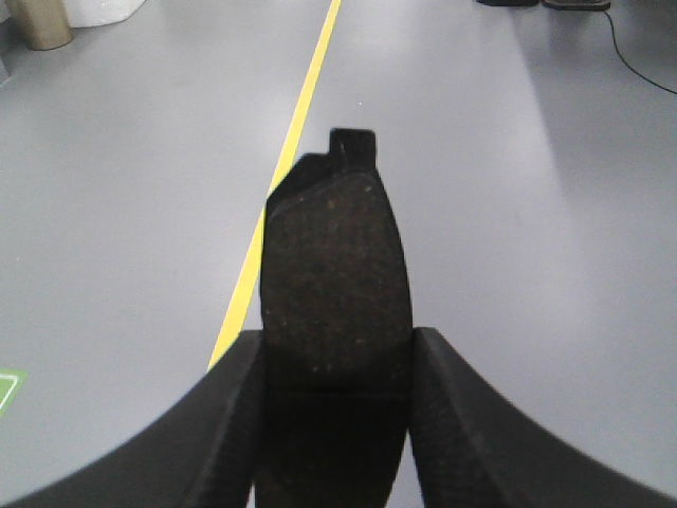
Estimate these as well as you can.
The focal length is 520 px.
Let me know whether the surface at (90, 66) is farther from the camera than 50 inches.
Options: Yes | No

Yes

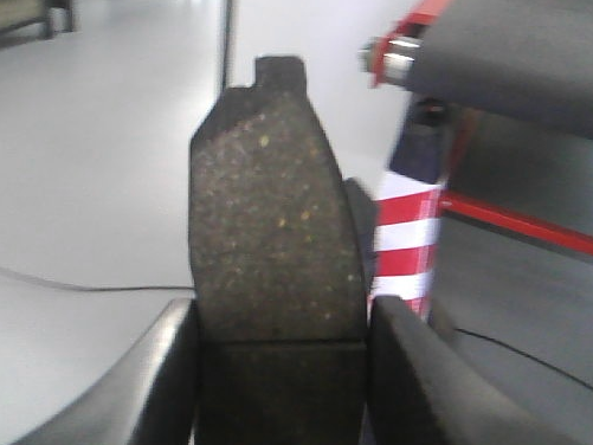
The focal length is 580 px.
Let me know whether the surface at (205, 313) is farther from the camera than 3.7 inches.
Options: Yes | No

Yes

